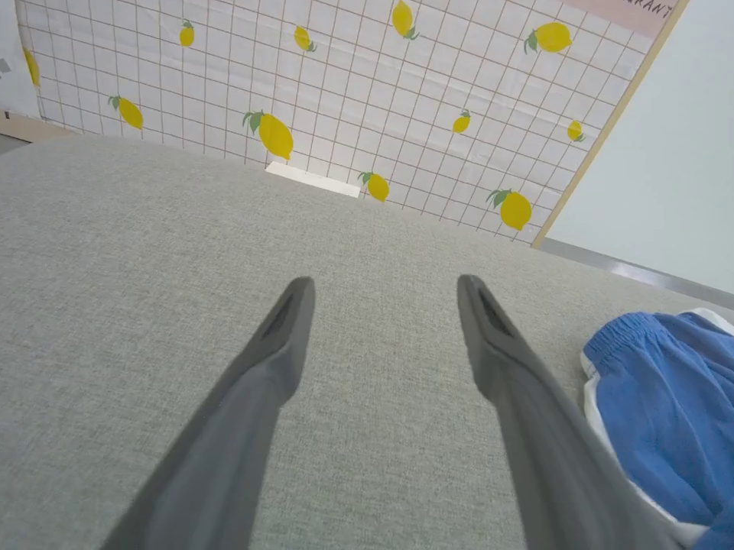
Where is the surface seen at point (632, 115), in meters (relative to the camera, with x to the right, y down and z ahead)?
(0.649, -0.390, 0.872)

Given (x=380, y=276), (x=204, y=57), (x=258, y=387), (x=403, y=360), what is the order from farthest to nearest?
(x=204, y=57) > (x=380, y=276) > (x=403, y=360) > (x=258, y=387)

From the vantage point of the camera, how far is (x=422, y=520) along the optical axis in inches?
6.11

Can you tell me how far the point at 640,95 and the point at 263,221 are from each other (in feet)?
3.280

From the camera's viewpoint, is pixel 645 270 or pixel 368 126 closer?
pixel 368 126

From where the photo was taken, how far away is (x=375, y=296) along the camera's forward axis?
0.253 metres

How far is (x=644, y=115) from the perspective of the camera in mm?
874

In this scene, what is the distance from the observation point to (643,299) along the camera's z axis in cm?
37.0

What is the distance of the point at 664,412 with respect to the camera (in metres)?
0.194

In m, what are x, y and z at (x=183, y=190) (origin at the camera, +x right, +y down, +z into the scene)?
(-0.150, -0.070, 0.302)

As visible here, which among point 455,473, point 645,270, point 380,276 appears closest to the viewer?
point 455,473

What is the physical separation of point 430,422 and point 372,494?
0.154ft

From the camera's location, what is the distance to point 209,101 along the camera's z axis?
788mm

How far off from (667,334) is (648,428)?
0.240 ft

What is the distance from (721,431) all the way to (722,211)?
3.823 feet

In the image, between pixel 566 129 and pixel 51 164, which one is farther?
pixel 566 129

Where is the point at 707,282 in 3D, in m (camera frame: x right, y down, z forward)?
(1.079, 0.024, 1.139)

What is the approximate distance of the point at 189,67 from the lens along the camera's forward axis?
749mm

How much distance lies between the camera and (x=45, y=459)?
137 mm

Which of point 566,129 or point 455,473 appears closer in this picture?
point 455,473

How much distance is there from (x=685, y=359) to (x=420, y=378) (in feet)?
0.533

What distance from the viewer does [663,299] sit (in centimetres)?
38.9
